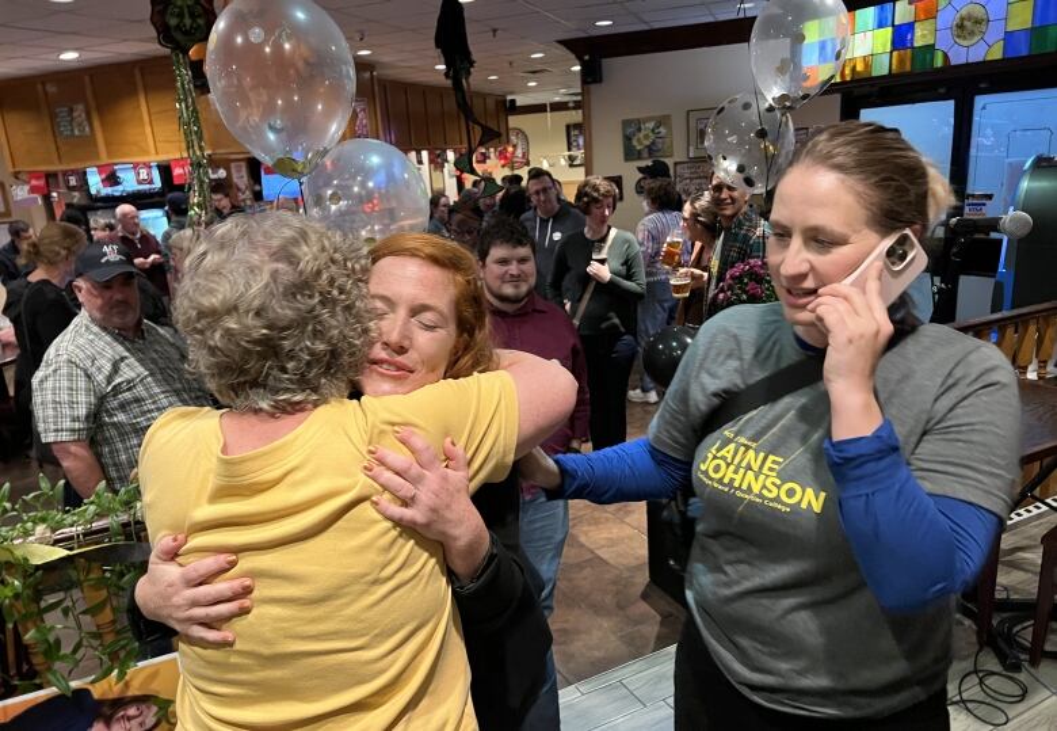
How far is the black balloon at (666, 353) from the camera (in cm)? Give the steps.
Opposite edges: (688, 325), (656, 387)
Physical size ≈ 23.9 cm
Apparent size = √((688 - 656)² + (387 - 325)²) = 70 px
Focal length ≈ 710 px
Distance from the camera = focal length × physical size / apparent size = 710 × 23.9 / 70 = 242.4 cm
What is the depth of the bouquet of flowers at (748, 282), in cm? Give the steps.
Opposite edges: (711, 300), (774, 288)
Physical size ≈ 22.1 cm
Apparent size = √((774 - 711)² + (300 - 288)²) = 64 px
Distance from the camera = focal length × physical size / apparent size = 710 × 22.1 / 64 = 245.2 cm
